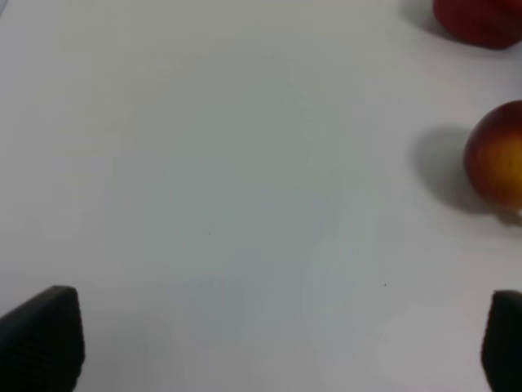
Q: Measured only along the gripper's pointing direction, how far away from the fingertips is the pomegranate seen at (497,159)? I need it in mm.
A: roughly 234 mm
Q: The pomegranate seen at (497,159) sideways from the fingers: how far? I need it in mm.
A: 163 mm right
